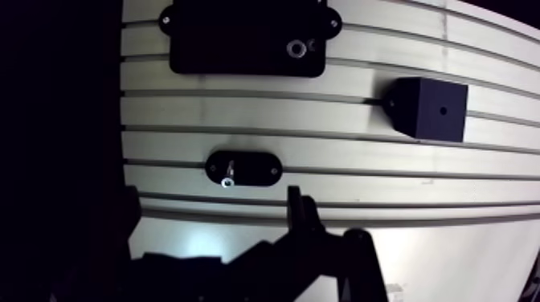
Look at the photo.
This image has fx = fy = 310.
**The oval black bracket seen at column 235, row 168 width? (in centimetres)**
Looks like 4.5 centimetres.

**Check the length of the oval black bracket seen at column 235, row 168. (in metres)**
0.104 metres end to end.

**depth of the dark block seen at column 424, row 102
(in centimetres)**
That's 32.6 centimetres.

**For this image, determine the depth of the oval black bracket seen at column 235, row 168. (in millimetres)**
Roughly 403 millimetres.

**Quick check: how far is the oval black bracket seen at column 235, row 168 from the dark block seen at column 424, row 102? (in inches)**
Looks like 10.0 inches.

